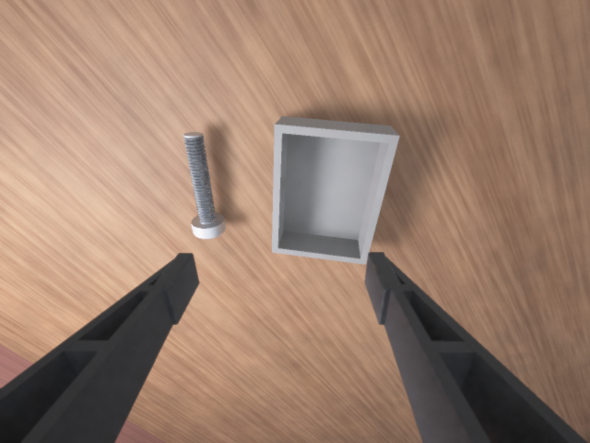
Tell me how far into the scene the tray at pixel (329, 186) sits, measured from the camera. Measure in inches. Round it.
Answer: Roughly 9in.
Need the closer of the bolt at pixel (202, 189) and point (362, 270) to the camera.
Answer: It's the bolt at pixel (202, 189).
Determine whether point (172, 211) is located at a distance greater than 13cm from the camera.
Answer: yep
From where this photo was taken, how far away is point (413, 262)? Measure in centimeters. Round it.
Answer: Depth: 27cm.
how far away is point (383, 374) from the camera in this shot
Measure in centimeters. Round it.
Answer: The camera is 37cm from point (383, 374).
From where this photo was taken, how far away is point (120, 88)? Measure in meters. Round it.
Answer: It's roughly 0.22m from the lens.
